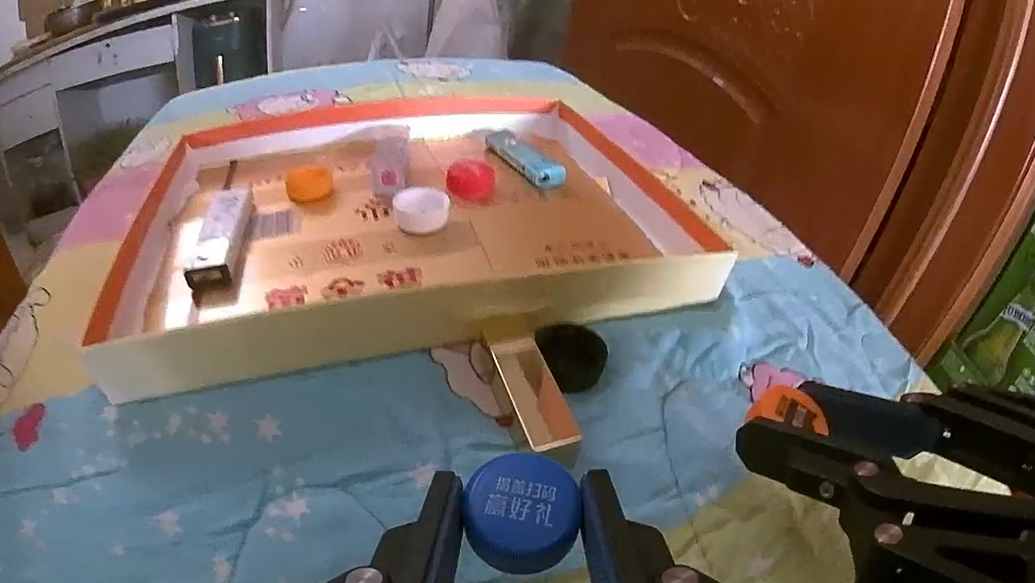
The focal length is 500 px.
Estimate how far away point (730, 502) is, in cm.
16.4
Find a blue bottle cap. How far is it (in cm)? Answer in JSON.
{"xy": [519, 519], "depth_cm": 11.0}
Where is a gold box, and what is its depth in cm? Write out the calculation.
Position in the image: (532, 395)
Endpoints: (500, 410), (555, 382)
Apparent span = sqrt((555 - 500)^2 + (410 - 382)^2) = 62 px
Physical span ≈ 2.1 cm
Distance = focal length * physical span / apparent span = 500 * 2.1 / 62 = 16.9 cm
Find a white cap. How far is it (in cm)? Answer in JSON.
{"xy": [421, 209], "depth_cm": 24.6}
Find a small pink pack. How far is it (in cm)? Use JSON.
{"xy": [388, 161], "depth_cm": 26.8}
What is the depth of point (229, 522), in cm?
13.4
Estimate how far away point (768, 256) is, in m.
0.301
